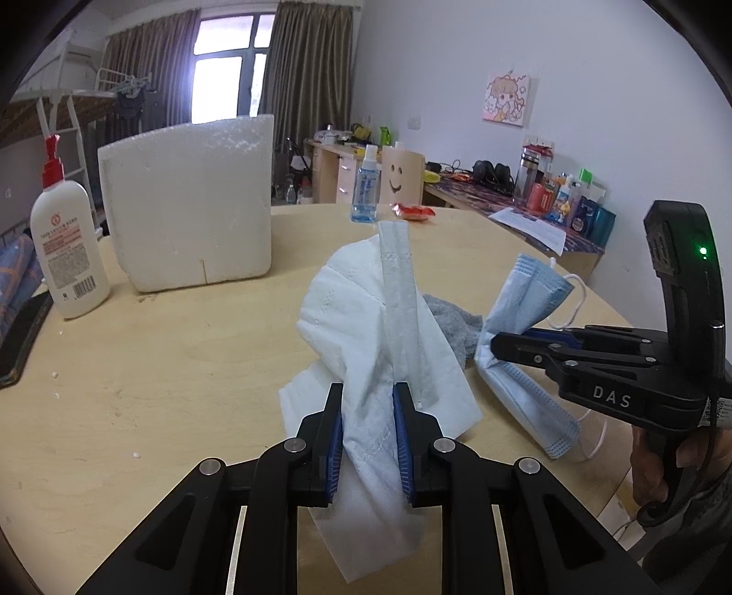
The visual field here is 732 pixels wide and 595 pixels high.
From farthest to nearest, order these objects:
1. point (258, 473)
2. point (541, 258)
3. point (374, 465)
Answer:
point (541, 258) > point (374, 465) > point (258, 473)

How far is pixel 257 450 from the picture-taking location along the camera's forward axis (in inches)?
5.33

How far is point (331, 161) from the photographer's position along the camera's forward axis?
2135mm

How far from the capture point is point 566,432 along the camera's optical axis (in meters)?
0.140

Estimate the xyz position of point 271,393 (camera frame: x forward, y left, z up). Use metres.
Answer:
(0.168, 0.062, -0.047)

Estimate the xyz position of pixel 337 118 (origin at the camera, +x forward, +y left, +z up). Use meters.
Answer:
(2.807, 0.368, 2.457)

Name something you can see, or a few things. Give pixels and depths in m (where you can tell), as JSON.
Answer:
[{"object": "lotion bottle", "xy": [63, 238]}, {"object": "white tissue", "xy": [366, 320], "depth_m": 0.130}, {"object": "white foam box", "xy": [187, 201], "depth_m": 0.194}]

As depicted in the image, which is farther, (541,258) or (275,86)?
(275,86)

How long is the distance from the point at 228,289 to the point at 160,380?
0.388 feet

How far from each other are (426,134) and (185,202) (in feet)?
6.408

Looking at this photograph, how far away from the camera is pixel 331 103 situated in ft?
8.762

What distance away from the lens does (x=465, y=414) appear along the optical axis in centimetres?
13.4

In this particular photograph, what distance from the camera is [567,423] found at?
0.143 metres

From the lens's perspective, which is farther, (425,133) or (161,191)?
(425,133)

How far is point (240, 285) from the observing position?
0.850 feet

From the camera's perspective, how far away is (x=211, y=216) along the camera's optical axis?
21.2 cm

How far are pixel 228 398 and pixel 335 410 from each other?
100 mm

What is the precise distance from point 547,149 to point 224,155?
123.2 centimetres
